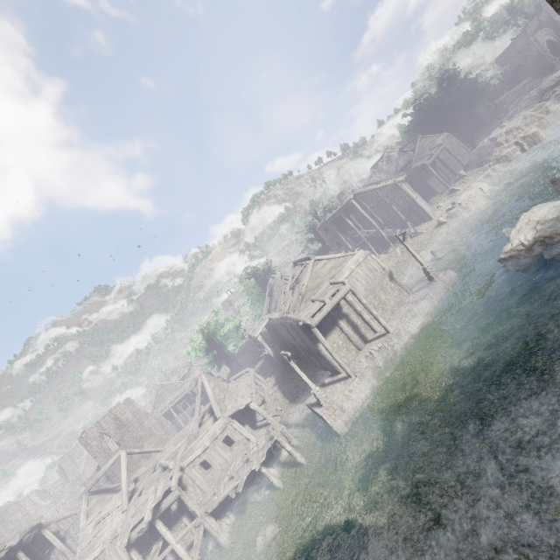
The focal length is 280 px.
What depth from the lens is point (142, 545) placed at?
2022 cm

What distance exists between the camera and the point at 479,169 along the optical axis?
36906 mm

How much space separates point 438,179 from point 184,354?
1733 inches

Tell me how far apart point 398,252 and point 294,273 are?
15786 mm

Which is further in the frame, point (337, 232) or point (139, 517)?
point (337, 232)

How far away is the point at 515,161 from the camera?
32.9 m

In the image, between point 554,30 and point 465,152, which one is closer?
point 465,152

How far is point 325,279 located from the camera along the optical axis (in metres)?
24.0

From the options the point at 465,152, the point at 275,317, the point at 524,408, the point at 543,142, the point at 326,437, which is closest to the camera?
the point at 524,408

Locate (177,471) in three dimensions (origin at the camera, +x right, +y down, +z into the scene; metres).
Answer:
(-7.34, 13.65, 19.98)

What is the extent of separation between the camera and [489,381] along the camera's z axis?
42.5 feet

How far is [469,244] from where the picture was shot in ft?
84.8

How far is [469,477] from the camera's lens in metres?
10.3

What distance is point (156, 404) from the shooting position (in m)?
49.0

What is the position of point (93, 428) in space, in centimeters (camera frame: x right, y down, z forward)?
(-2275, 1806, 3409)

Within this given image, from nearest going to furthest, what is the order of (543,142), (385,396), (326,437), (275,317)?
(385,396)
(326,437)
(275,317)
(543,142)

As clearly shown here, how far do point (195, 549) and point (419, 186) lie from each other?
48543 millimetres

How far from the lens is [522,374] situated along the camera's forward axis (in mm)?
11930

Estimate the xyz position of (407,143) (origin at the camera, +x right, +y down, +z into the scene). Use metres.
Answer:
(20.33, -21.73, 44.72)

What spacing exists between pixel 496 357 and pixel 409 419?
17.7 feet

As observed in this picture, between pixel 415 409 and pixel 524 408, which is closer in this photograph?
pixel 524 408

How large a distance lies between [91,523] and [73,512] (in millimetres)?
10519

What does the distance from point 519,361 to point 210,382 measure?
2215 cm
